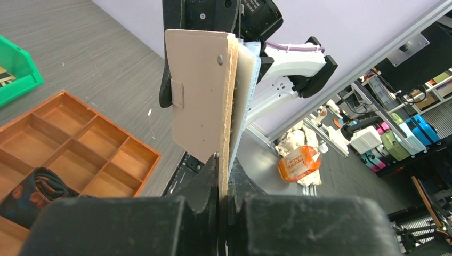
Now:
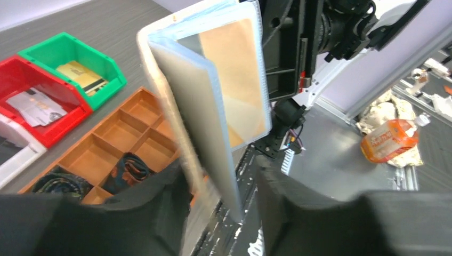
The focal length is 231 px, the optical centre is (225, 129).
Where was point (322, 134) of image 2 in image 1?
[248, 155]
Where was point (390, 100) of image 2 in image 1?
[302, 128]
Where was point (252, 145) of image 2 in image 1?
[183, 162]
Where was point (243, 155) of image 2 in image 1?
[174, 172]
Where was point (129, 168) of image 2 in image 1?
[41, 187]
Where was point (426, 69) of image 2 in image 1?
[325, 106]
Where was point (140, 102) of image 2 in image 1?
[59, 107]
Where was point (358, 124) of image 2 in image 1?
[276, 147]
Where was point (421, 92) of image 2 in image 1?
[321, 123]
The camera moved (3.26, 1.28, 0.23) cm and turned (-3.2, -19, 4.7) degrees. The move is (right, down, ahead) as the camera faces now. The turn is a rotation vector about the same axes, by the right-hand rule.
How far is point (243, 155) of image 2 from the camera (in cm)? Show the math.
Match in image 1: (174, 172)
Lens distortion: small
Corrected for the turn = (174, 172) rotated by (3.2, 19, -4.7) degrees = (255, 159)
Disparity in x = 255 - 243 = 12 px
Pixels from centre = 255 - 225 = 30 px
Depth = (focal length * move right - pixels from centre * move ahead) / disparity = (231 * 3.26 - 30 * 0.23) / 12 = (753.06 - 6.9) / 12 = 746.16 / 12 = 62.2 cm
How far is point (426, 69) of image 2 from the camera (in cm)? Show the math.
Match in image 1: (325, 106)
Lens distortion: small
Corrected for the turn = (325, 106) rotated by (3.2, 19, -4.7) degrees = (434, 72)
Disparity in x = 434 - 426 = 8 px, too small to triangulate
Estimated depth ~ 108.7 cm
